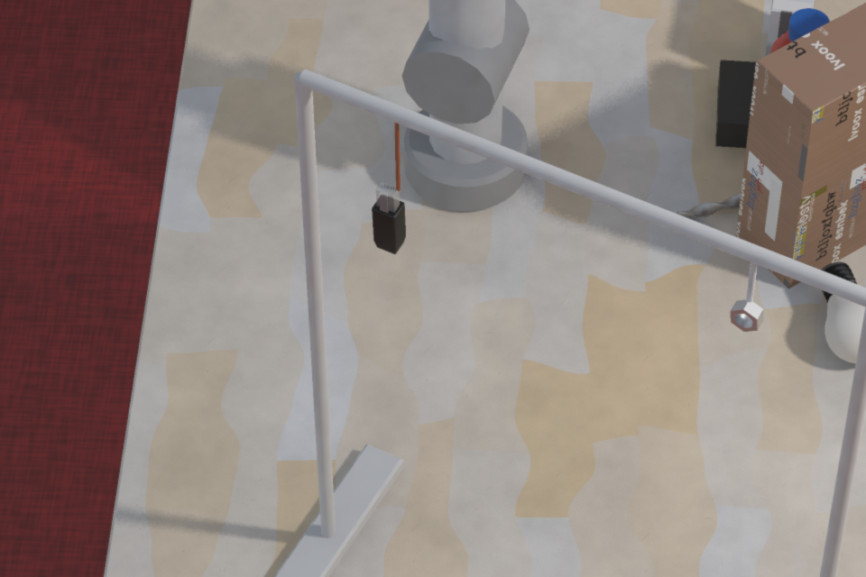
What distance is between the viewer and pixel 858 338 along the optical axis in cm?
206.5

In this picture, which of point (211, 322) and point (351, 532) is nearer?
point (351, 532)

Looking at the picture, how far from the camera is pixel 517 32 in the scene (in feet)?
6.96

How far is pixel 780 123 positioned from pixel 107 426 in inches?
45.12

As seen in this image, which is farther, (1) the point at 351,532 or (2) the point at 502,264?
(2) the point at 502,264

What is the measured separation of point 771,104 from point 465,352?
0.935 ft

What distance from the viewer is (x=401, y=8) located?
7.667 ft

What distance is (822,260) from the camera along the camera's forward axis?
84.48 inches

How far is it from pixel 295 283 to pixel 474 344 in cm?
14.4

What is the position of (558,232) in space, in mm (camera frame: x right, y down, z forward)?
(94, -42, 2182)

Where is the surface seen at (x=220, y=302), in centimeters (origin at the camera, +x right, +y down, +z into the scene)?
(-15.6, 1.0, 213.9)

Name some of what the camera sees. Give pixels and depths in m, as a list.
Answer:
- block [734, 103]: 2.231 m
- bulb [842, 317]: 2.071 m

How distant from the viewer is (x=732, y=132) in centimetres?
222.4

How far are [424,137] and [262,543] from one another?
0.37 m

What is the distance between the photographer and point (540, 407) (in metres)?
2.08

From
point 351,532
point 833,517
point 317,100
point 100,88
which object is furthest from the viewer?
point 100,88

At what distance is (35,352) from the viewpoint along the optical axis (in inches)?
120.55

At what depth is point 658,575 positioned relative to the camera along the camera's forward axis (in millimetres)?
1981
